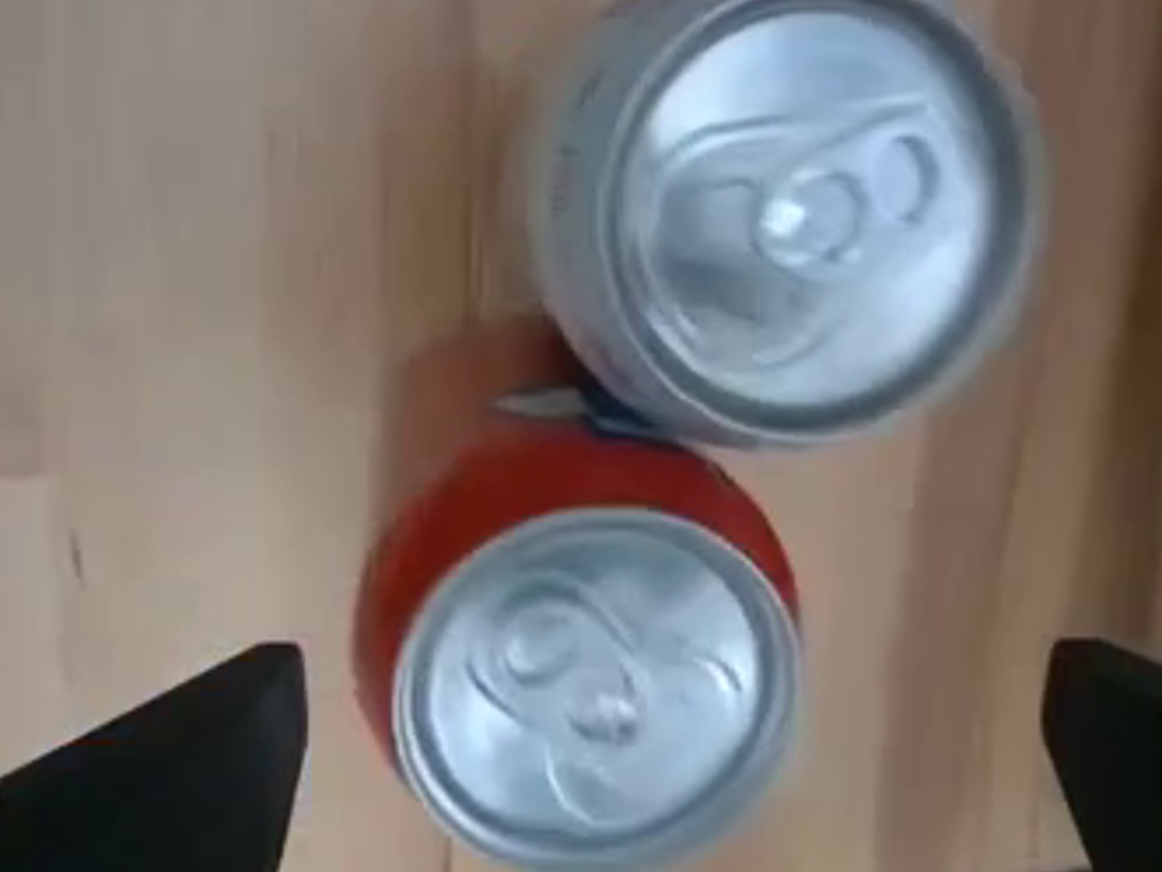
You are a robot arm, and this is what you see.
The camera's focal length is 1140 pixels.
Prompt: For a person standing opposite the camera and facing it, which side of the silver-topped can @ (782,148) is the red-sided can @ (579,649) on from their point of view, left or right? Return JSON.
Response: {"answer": "right"}

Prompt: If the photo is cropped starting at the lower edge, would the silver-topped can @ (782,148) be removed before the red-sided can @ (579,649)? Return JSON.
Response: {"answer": "no"}

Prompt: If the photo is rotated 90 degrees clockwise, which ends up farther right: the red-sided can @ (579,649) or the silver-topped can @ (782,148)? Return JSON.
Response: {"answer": "the silver-topped can"}

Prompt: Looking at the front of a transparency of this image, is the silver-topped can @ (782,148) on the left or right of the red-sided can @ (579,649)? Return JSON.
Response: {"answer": "right"}

